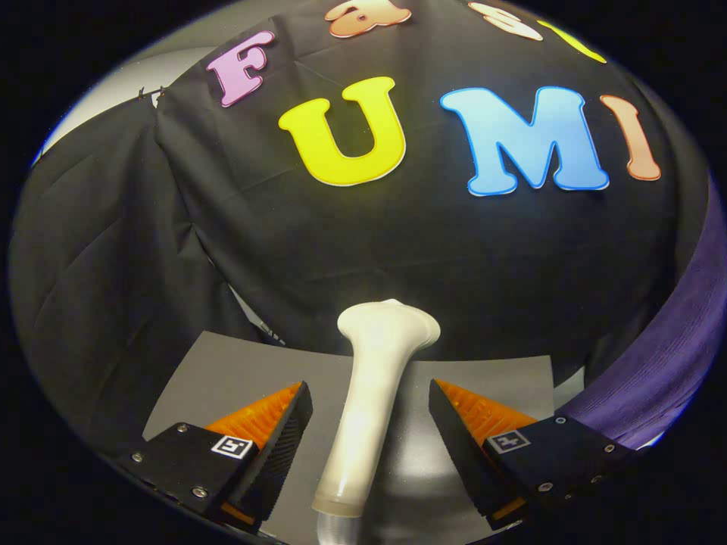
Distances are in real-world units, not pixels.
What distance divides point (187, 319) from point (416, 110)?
936 millimetres

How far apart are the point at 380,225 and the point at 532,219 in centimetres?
36.7

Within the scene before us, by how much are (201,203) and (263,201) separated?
228 millimetres

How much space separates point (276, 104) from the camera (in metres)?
0.448

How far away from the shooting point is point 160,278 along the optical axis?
58.9cm

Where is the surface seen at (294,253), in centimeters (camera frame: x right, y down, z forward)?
(-19.8, -6.5, 69.6)

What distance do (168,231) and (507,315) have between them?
1.041m

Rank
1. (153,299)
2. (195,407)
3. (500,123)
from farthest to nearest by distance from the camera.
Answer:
(153,299) → (500,123) → (195,407)

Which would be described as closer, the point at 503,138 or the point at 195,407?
the point at 195,407

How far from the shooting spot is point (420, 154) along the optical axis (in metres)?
0.473

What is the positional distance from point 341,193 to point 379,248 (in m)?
0.186

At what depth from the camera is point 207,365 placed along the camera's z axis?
0.316m

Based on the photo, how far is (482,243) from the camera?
1.745ft

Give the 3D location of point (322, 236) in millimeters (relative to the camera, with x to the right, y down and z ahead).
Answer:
(-110, -111, 651)

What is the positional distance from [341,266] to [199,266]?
0.479 metres

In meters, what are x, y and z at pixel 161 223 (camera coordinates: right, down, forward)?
(-0.630, -0.184, 0.572)

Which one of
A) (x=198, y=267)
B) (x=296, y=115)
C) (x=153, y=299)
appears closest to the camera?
(x=296, y=115)

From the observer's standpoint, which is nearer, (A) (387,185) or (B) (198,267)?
(A) (387,185)

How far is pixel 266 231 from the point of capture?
66.8 centimetres

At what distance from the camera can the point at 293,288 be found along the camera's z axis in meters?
0.764

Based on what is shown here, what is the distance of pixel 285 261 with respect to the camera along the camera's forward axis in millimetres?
716

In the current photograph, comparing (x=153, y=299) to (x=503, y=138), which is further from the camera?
(x=153, y=299)

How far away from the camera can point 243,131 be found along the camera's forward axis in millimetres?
495
